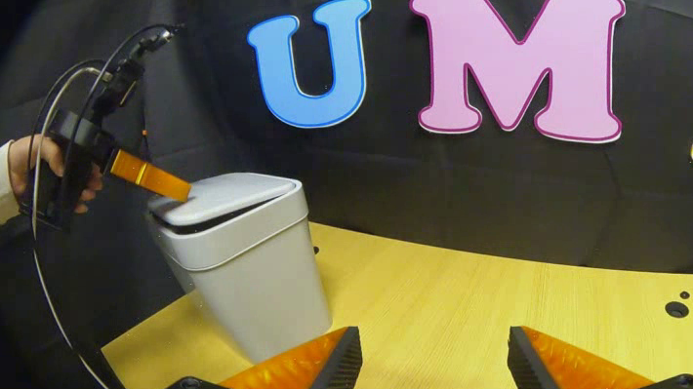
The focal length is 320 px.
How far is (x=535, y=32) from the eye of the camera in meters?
0.347

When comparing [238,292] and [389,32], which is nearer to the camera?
[238,292]

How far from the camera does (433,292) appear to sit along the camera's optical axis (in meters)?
0.545

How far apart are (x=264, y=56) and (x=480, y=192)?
0.574 m

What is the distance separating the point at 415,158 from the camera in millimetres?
577

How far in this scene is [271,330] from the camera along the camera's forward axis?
1.301ft

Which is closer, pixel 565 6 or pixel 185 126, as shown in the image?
pixel 565 6

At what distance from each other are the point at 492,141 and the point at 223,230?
0.435 m

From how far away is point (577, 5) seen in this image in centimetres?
28.4

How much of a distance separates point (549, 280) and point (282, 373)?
57.5 cm

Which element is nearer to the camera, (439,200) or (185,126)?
(439,200)

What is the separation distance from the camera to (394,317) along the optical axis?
50.7 cm

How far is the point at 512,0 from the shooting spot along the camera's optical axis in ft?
1.119

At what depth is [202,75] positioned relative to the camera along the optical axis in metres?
0.776

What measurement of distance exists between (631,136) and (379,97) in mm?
451

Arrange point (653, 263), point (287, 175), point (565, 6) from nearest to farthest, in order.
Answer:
point (565, 6) → point (653, 263) → point (287, 175)

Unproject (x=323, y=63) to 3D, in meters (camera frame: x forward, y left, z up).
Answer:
(0.571, 0.058, 0.289)

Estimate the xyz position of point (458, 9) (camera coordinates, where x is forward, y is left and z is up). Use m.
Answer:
(0.393, -0.154, 0.339)

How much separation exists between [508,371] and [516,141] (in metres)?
0.416

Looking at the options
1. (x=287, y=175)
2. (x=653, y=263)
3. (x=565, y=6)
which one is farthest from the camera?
(x=287, y=175)

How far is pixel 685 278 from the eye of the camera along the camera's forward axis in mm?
327

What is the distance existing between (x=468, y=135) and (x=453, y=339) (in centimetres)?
39.0

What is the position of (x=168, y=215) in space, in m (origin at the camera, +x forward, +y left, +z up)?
(0.318, 0.208, -0.025)
